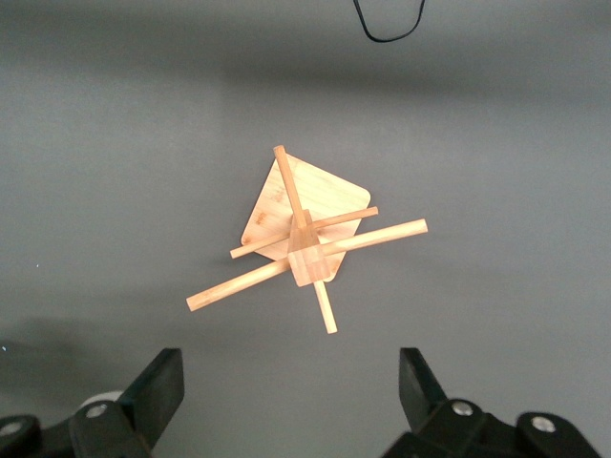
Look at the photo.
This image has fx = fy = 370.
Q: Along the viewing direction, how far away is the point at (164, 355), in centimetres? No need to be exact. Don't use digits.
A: fourteen centimetres
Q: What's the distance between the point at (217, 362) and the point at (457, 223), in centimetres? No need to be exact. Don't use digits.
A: forty-six centimetres
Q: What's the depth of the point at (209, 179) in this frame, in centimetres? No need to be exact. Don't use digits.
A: fifty-nine centimetres
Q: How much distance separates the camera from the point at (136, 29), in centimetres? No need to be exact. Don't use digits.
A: fifty-six centimetres
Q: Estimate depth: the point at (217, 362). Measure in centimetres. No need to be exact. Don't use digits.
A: sixty-two centimetres
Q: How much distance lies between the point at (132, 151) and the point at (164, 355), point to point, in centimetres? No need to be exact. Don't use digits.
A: fifty-two centimetres
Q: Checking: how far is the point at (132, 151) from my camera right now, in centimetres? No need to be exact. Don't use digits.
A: fifty-eight centimetres
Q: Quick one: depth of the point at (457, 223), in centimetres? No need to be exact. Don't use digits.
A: sixty centimetres
